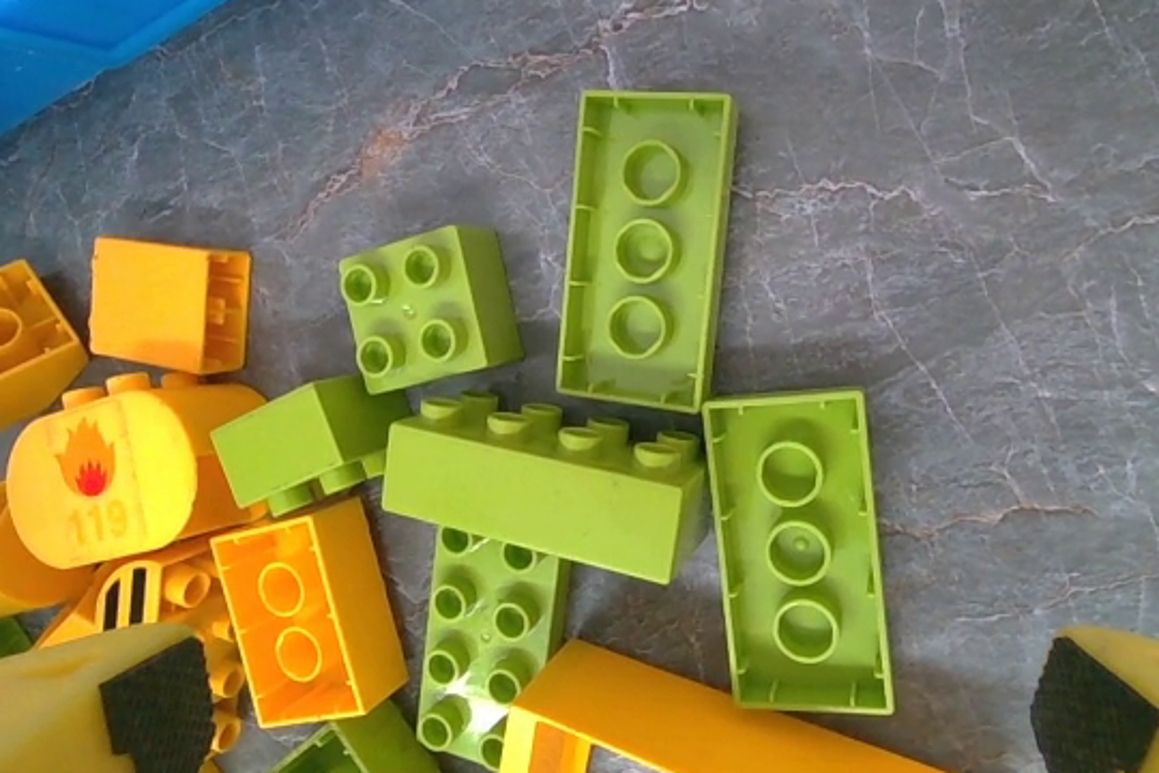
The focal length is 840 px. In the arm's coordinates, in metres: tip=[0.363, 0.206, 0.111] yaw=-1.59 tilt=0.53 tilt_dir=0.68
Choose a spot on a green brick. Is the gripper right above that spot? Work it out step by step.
Green brick: at (655, 151)
Going straight down, the gripper lands at: (766, 498)
Error right in the image ≈ -0.023 m
Error up in the image ≈ 0.072 m
Image right, in the arm's axes = (cos(yaw), sin(yaw)) = (cos(-1.59), sin(-1.59)) = (-0.019, -1.000)
Image up, in the arm's axes = (-sin(yaw), cos(yaw)) = (1.000, -0.019)
Move = error right · image right + error up · image up = -0.023 · (-0.019, -1.000) + 0.072 · (1.000, -0.019) = (0.072, 0.022) m
Goal = tip + move = (0.363, 0.206) + (0.072, 0.022) = (0.435, 0.228) m
Distance to move = √(0.072² + 0.022²) = 0.075 m
Lined up (within 0.02 m)? 0.075 ≥ 0.02, so no
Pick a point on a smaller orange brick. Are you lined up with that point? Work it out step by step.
Smaller orange brick: at (168, 305)
Going straight down, the gripper lands at: (766, 498)
Error right in the image ≈ -0.151 m
Error up in the image ≈ 0.039 m
Image right, in the arm's axes = (cos(yaw), sin(yaw)) = (cos(-1.59), sin(-1.59)) = (-0.019, -1.000)
Image up, in the arm's axes = (-sin(yaw), cos(yaw)) = (1.000, -0.019)
Move = error right · image right + error up · image up = -0.151 · (-0.019, -1.000) + 0.039 · (1.000, -0.019) = (0.042, 0.150) m
Goal = tip + move = (0.363, 0.206) + (0.042, 0.150) = (0.405, 0.356) m
Distance to move = √(0.042² + 0.150²) = 0.156 m
Lined up (within 0.02 m)? 0.156 ≥ 0.02, so no
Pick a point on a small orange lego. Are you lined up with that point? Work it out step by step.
Small orange lego: at (1, 344)
Going straight down, the gripper lands at: (766, 498)
Error right in the image ≈ -0.212 m
Error up in the image ≈ 0.028 m
Image right, in the arm's axes = (cos(yaw), sin(yaw)) = (cos(-1.59), sin(-1.59)) = (-0.019, -1.000)
Image up, in the arm's axes = (-sin(yaw), cos(yaw)) = (1.000, -0.019)
Move = error right · image right + error up · image up = -0.212 · (-0.019, -1.000) + 0.028 · (1.000, -0.019) = (0.032, 0.211) m
Goal = tip + move = (0.363, 0.206) + (0.032, 0.211) = (0.395, 0.417) m
Distance to move = √(0.032² + 0.211²) = 0.213 m
Lined up (within 0.02 m)? 0.213 ≥ 0.02, so no
